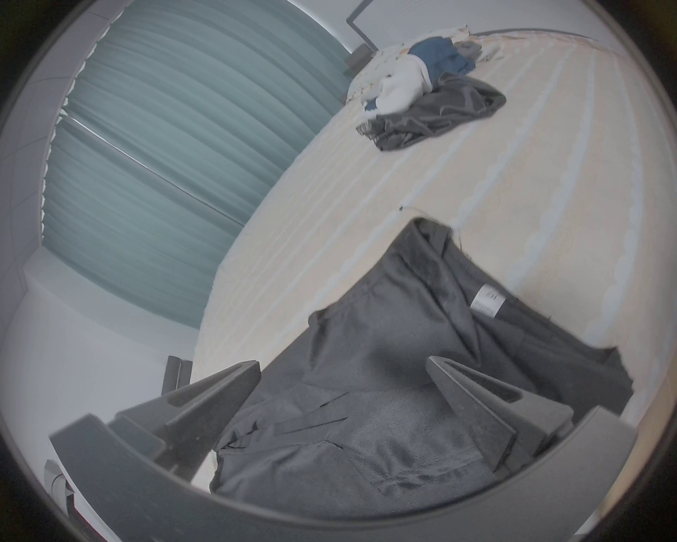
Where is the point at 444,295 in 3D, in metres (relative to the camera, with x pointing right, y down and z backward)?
(0.085, 0.020, -0.133)

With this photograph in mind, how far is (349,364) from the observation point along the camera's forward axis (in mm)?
160

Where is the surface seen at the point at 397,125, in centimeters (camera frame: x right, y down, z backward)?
(10.2, -24.7, -25.2)

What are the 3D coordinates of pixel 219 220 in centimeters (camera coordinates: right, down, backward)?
(-102.2, -43.4, -138.2)

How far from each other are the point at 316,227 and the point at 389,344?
0.27m

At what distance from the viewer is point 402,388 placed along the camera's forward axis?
11.8 cm

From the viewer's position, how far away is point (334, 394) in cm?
15.8

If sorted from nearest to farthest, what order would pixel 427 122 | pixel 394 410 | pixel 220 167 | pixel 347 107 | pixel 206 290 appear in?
pixel 394 410 → pixel 427 122 → pixel 347 107 → pixel 220 167 → pixel 206 290

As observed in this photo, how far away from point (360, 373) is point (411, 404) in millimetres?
51

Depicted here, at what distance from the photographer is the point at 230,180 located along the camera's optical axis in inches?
48.60

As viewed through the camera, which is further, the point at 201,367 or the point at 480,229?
the point at 201,367

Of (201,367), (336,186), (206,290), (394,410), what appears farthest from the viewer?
(206,290)

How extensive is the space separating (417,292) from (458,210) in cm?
9.9

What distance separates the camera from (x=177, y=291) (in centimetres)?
159.6

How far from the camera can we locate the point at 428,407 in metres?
0.10

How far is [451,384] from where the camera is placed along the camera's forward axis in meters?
0.06

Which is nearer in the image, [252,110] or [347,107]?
[347,107]

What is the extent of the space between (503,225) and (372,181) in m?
0.22

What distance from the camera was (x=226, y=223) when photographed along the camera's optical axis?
141.9 centimetres

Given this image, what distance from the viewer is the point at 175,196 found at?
111.6cm

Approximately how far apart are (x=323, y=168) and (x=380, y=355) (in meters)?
0.55

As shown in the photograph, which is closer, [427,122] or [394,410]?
[394,410]

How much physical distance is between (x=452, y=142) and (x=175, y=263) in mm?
2147
